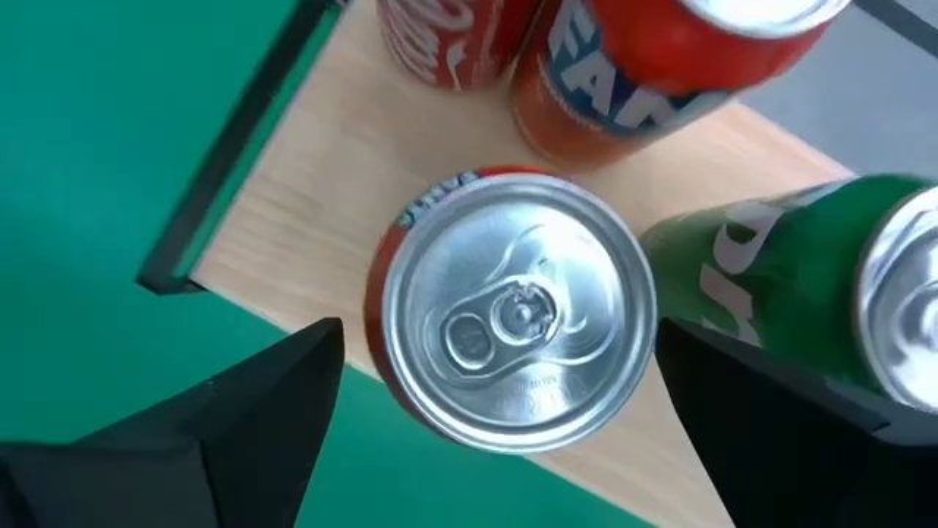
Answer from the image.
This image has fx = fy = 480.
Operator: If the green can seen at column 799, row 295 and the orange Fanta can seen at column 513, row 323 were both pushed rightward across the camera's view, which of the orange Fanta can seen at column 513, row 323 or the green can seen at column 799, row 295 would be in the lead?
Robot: The green can
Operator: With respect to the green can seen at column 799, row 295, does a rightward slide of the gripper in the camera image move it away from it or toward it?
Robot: Toward it
